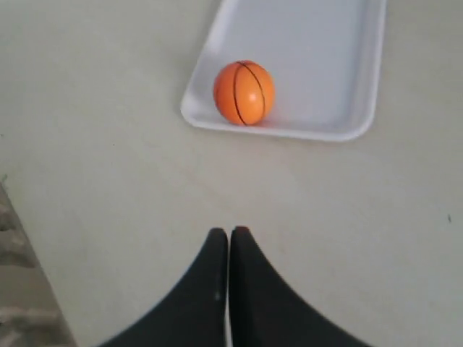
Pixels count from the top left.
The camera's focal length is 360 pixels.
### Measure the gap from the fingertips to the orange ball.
22.4 cm

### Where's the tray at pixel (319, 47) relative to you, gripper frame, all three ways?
right: 10.4 cm, up: 4.9 cm and forward: 31.8 cm

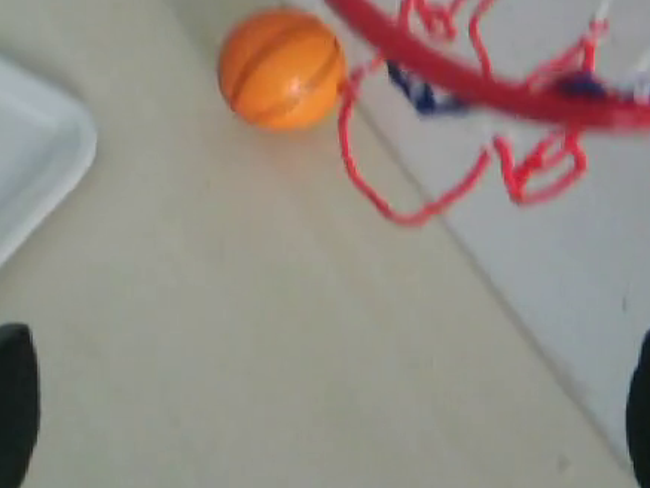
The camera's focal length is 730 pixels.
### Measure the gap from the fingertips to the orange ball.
22.2 cm

